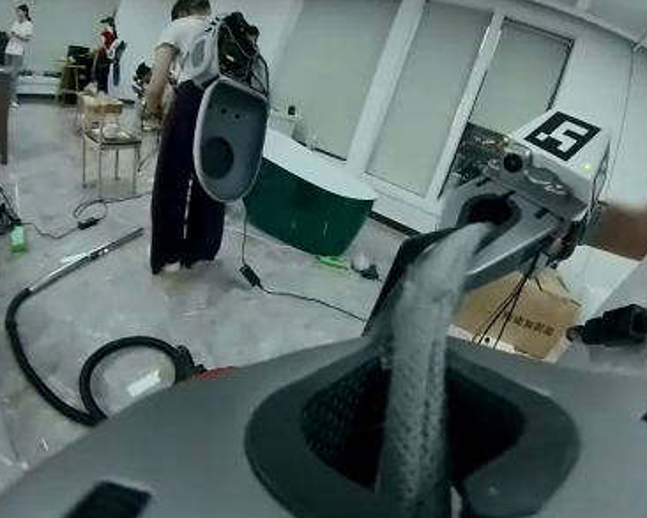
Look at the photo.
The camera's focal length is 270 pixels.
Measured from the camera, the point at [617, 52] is 1.02 metres away.
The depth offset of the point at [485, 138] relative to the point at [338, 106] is -0.73 metres.
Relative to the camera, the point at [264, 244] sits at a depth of 1.92 metres.
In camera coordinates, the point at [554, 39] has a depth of 1.44 metres.
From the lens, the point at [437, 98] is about 2.31 metres away.
